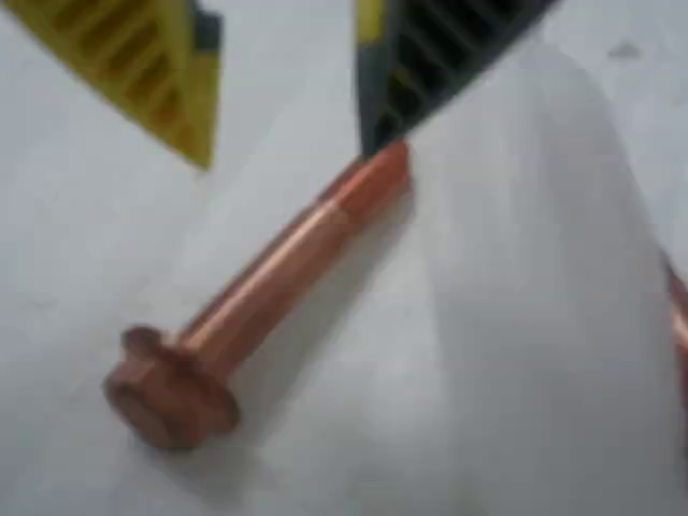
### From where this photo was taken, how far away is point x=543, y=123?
around 0.143 m

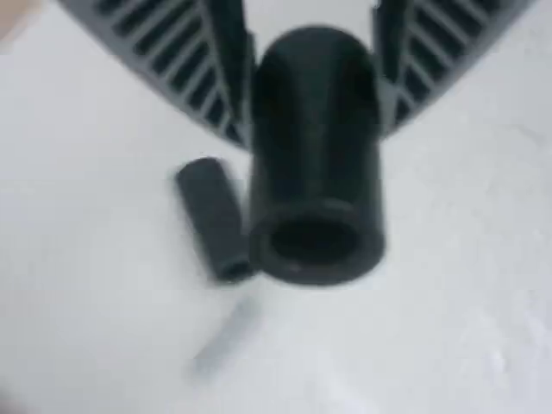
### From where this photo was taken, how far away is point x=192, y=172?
around 0.213 m

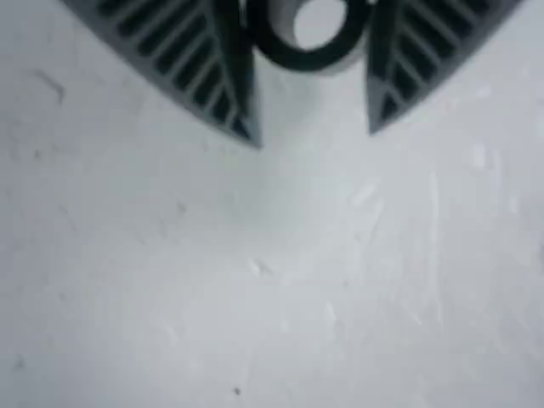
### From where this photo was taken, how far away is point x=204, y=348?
around 0.178 m

